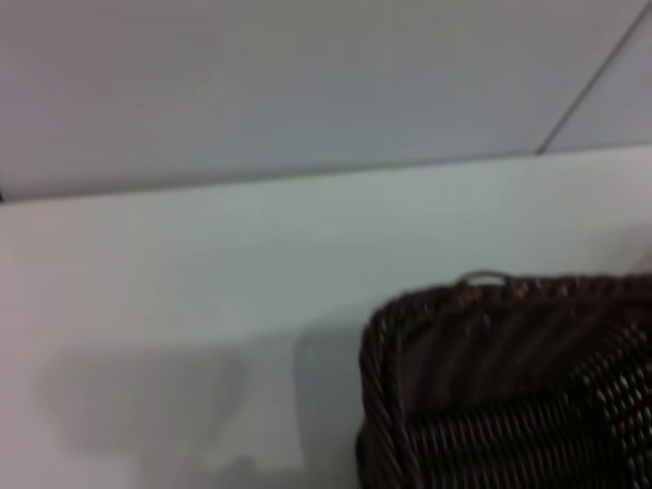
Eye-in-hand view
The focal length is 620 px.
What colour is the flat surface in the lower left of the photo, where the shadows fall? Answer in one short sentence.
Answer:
The surface is white.
Quick one: the spot at (647,183) or the brown basket near (510,387), which is farther out from the camera?
Answer:
The spot at (647,183).
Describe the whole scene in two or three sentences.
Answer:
A dark brown woven basket sits on a plain white surface, partly cut off by the edge of the picture. Behind it is a pale grey-white panelled backdrop with a dark diagonal seam, and soft shadows fall across the surface. The image is somewhat blurry.
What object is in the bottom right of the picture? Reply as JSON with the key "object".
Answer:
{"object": "woven basket"}
